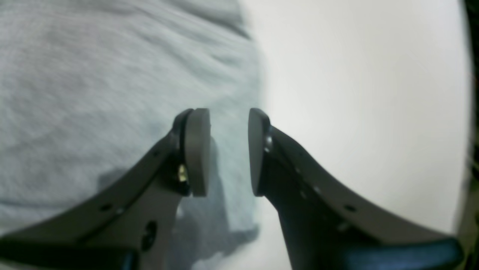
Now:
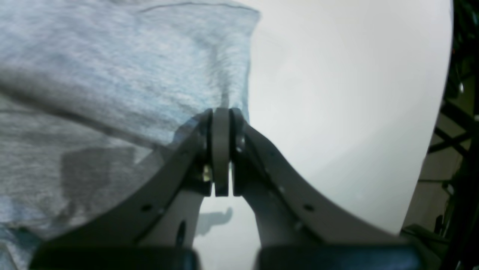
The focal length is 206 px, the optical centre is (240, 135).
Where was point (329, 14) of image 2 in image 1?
[340, 78]
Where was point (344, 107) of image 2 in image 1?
[363, 169]
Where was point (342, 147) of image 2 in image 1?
hidden
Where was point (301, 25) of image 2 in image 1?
[311, 92]
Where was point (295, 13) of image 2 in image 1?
[304, 81]
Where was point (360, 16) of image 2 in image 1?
[374, 76]
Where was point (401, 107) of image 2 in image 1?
[430, 164]
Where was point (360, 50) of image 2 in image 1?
[378, 109]
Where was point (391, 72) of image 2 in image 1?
[415, 127]
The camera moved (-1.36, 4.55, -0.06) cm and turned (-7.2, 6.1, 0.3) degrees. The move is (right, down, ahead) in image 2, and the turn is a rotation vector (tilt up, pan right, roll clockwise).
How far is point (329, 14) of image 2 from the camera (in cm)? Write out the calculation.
In image 1: (340, 78)
Lens distortion: small
Without the rotation = (340, 78) rotated by (7.2, -6.1, -0.3) degrees = (317, 52)
Parallax in y = 52 - 14 = 38 px
Pixels from centre = 52 - 135 = -83 px
Depth = (focal length * move down - pixels from centre * move ahead) / parallax = (206 * 4.55 - (-83) * (-0.06)) / 38 = (937.3 - 4.98) / 38 = 932.32 / 38 = 24.5 cm
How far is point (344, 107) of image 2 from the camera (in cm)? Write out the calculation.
In image 1: (363, 169)
Lens distortion: small
Without the rotation = (363, 169) rotated by (7.2, -6.1, -0.3) degrees = (334, 141)
Parallax in y = 141 - 107 = 34 px
Pixels from centre = 141 - 135 = 6 px
Depth = (focal length * move down - pixels from centre * move ahead) / parallax = (206 * 4.55 - 6 * (-0.06)) / 34 = (937.3 - (-0.36)) / 34 = 937.66 / 34 = 27.6 cm
